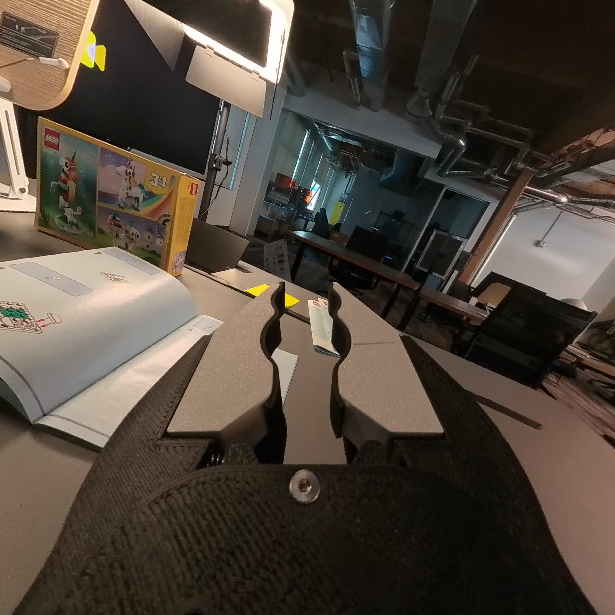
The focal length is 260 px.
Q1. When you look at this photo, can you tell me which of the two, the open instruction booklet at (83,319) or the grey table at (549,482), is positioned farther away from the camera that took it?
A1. grey table

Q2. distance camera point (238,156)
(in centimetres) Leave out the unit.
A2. 472.0

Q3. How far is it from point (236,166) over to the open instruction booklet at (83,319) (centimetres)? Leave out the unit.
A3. 544.3

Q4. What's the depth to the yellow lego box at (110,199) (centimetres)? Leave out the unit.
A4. 33.4

